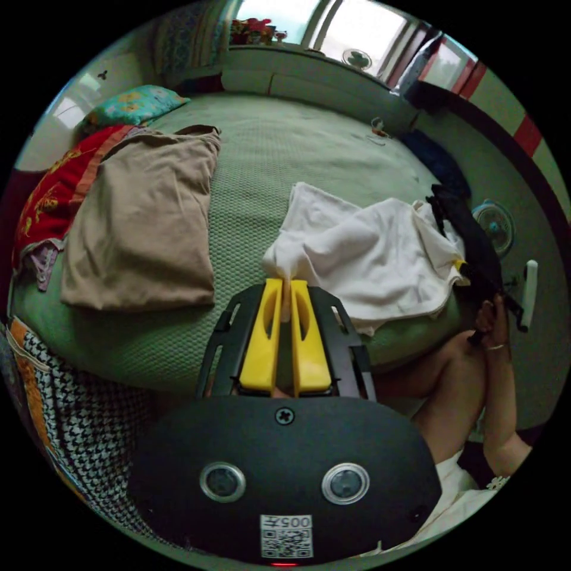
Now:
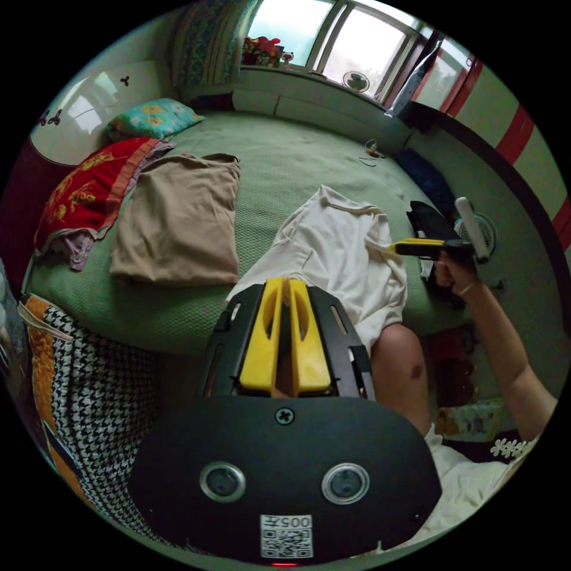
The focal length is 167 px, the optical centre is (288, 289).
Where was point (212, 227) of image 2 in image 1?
[172, 222]
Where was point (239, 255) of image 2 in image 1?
[216, 259]
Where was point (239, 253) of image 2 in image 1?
[217, 256]
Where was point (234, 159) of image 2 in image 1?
[212, 129]
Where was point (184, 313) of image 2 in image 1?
[147, 349]
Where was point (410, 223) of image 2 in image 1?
[431, 210]
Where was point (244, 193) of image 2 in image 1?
[226, 171]
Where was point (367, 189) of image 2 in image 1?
[382, 168]
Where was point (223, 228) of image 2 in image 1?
[189, 221]
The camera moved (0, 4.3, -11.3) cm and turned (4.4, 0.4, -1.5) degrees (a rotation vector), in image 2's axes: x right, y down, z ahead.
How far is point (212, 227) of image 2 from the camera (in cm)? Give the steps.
In image 1: (172, 222)
Lens distortion: too large to triangulate
Estimated depth ≈ 29.2 cm
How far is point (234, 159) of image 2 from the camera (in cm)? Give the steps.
In image 1: (212, 129)
Lens distortion: too large to triangulate
Estimated depth ≈ 36.1 cm
